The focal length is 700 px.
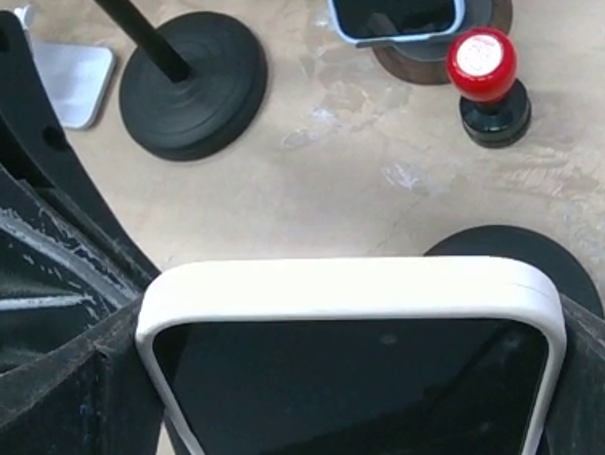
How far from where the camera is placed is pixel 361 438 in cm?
13.3

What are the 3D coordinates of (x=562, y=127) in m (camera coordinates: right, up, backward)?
(0.152, 0.058, -0.397)

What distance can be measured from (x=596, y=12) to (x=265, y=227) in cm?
24.4

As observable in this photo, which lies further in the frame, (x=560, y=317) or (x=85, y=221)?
(x=85, y=221)

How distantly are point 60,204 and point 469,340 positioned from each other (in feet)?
0.422

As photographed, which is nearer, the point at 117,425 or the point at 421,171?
the point at 117,425

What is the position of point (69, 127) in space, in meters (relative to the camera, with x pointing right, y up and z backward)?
(-0.173, 0.074, -0.538)

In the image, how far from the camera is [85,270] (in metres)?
0.186

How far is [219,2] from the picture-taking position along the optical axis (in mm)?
525

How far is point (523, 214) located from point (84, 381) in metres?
0.332

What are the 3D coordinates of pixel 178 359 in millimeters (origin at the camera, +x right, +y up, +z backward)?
(-21, -22, -121)

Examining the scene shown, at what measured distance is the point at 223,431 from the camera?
135mm

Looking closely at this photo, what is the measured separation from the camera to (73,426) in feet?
0.315

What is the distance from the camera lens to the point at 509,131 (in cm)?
39.4

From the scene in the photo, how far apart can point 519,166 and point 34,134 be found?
0.283 metres

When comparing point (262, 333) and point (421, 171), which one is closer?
point (262, 333)

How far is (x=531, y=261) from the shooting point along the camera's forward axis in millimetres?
373

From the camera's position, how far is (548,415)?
0.419ft

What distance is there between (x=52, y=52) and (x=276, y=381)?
0.508 m

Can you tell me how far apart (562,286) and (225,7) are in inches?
12.52

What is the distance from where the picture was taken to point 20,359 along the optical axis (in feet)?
0.674

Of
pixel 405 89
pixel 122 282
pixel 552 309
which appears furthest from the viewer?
pixel 405 89

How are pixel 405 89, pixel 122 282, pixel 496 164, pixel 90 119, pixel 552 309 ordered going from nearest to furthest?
1. pixel 552 309
2. pixel 122 282
3. pixel 496 164
4. pixel 405 89
5. pixel 90 119
